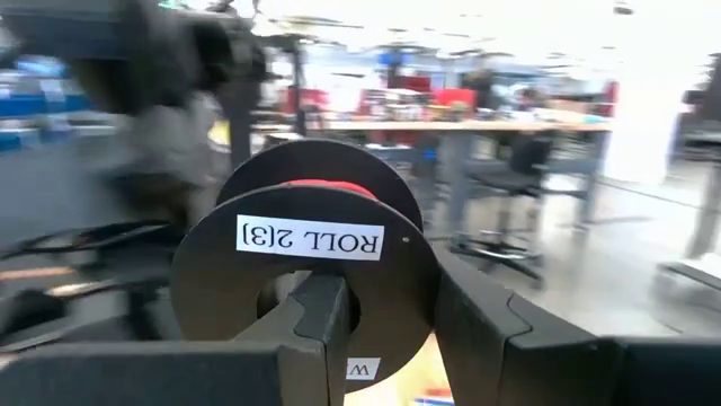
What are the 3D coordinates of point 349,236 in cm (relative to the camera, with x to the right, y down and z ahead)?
(-0.2, 0.8, 8.5)

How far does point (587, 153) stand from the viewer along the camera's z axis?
3028mm

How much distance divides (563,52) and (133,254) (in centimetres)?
547.5

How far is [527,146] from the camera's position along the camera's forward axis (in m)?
2.185

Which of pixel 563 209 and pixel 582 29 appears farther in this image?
pixel 582 29

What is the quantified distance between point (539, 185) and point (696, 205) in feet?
10.702

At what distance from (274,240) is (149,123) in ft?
0.411

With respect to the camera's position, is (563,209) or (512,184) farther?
(563,209)

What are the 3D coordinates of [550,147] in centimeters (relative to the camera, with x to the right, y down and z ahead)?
(117.8, -33.9, 222.4)

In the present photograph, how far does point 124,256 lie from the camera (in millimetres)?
164

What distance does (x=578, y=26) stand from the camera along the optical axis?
173.43 inches

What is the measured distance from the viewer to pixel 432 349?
543mm

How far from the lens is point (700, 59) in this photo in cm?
416.5

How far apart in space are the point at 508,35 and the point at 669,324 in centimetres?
369.9

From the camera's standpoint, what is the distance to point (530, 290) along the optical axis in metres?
2.369

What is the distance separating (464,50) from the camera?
4.537 metres

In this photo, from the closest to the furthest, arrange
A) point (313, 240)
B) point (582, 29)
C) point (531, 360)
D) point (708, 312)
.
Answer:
point (531, 360) < point (313, 240) < point (708, 312) < point (582, 29)

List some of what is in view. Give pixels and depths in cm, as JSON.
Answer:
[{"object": "black spool", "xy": [310, 243], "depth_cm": 8.6}]
